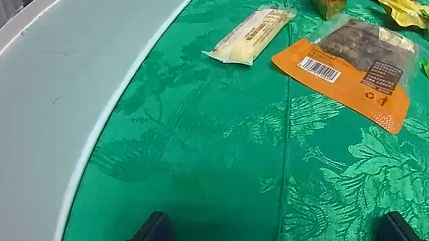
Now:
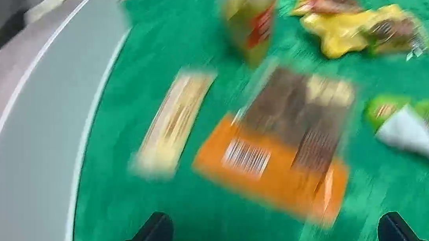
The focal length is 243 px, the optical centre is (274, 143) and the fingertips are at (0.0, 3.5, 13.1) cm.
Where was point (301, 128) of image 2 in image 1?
[371, 58]
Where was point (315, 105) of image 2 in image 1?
[383, 45]
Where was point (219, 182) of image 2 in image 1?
[294, 77]
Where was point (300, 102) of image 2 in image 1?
[370, 43]
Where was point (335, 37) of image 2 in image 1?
[399, 14]
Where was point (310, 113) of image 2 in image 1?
[378, 52]
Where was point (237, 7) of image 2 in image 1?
out of view
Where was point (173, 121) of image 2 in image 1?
[255, 31]
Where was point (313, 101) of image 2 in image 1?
[382, 42]
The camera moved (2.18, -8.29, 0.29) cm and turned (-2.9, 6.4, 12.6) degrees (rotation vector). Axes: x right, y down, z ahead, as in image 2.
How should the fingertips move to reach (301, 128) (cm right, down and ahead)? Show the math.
Same point in image 1: (371, 58)
Lens distortion: too large to triangulate
Estimated depth ≈ 18.0 cm
Right of the camera = (x - centre x) × depth / focal length = (301 - 274) × 18.0 / 243 = 2.0 cm
Down from the camera = (y - centre y) × depth / focal length = (128 - 143) × 18.0 / 243 = -1.1 cm
Offset = (right, down, depth) - fingertips = (2.0, -1.1, 18.0) - (0.0, 3.5, 13.1) = (2.0, -4.6, 4.9) cm
Between the fingers? no
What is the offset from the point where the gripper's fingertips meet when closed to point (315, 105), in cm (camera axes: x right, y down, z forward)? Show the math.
Same point in image 1: (383, 45)
Lens distortion: too large to triangulate
Estimated depth ≈ 18.6 cm
Right of the camera = (x - centre x) × depth / focal length = (315 - 274) × 18.6 / 243 = 3.1 cm
Down from the camera = (y - centre y) × depth / focal length = (105 - 143) × 18.6 / 243 = -2.9 cm
Offset = (right, down, depth) - fingertips = (3.1, -2.9, 18.6) - (0.0, 3.5, 13.1) = (3.1, -6.4, 5.5) cm
Between the fingers? no
